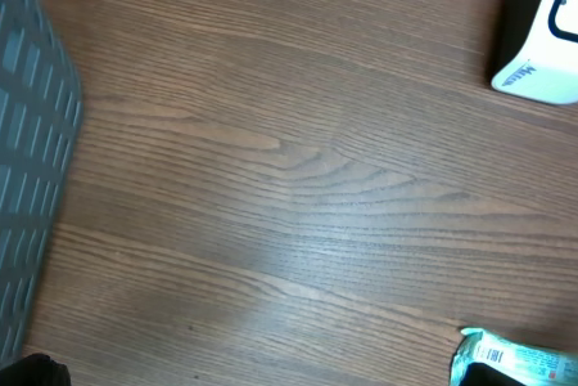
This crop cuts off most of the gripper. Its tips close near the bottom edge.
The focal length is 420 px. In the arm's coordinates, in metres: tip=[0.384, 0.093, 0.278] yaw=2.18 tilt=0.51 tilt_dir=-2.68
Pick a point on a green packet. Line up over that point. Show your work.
Green packet: at (556, 372)
Spot straight below the gripper: (234, 285)
Offset right in the image ≈ 0.293 m
Offset up in the image ≈ -0.076 m
Image right, in the arm's axes = (cos(yaw), sin(yaw)) = (cos(2.18), sin(2.18)) = (-0.572, 0.820)
Image up, in the arm's axes = (-sin(yaw), cos(yaw)) = (-0.820, -0.572)
Move = offset right × image right + offset up × image up = 0.293 × (-0.572, 0.820) + (-0.076) × (-0.820, -0.572) = (-0.105, 0.284) m
New position = tip + move = (0.384, 0.093) + (-0.105, 0.284) = (0.279, 0.377) m
Length of the move = √((-0.105)² + 0.284²) = 0.303 m
Lined up already (within 0.02 m)? 0.303 ≥ 0.02, so no
